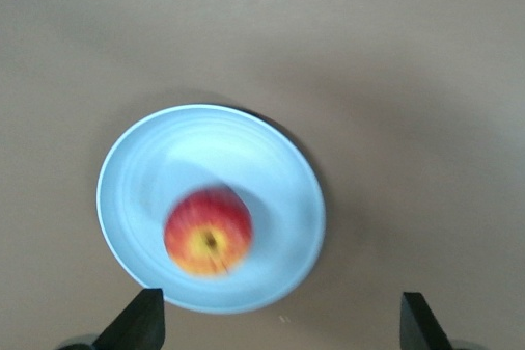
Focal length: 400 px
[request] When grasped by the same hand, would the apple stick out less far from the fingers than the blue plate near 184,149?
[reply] yes
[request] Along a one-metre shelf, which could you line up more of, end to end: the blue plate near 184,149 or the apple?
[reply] the apple
